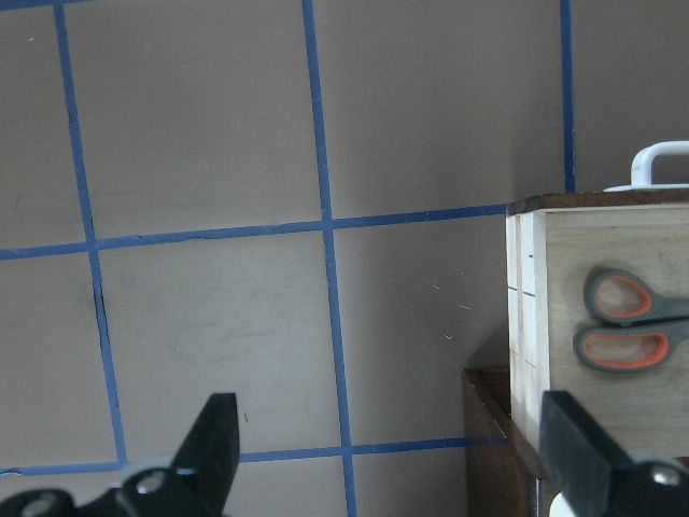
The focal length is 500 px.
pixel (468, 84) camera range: 19.4 in
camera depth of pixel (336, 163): 19.7 in
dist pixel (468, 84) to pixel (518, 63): 2.1 in
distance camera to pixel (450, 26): 19.3 in
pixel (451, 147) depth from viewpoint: 19.5 in
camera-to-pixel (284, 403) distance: 20.3 in
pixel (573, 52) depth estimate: 19.2 in
